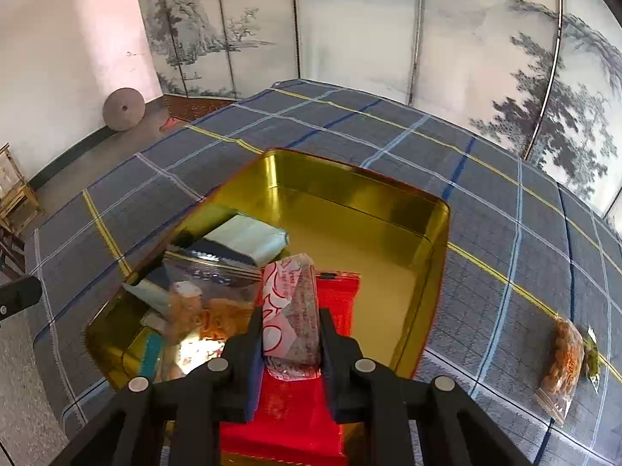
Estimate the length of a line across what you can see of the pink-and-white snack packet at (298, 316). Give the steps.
Real span ≈ 2.2 cm
Endpoints: (263, 318), (318, 316)
Span in pixels = √((318 - 263)² + (318 - 316)²) = 55 px
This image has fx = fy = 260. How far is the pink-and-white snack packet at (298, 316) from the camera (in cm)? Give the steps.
Depth = focal length × real span / span in pixels = 260 × 2.2 / 55 = 10.4 cm
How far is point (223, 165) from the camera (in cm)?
31.5
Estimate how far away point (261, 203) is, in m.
0.26
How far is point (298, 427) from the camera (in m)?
0.09
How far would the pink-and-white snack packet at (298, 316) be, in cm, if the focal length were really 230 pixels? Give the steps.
Depth = focal length × real span / span in pixels = 230 × 2.2 / 55 = 9.2 cm
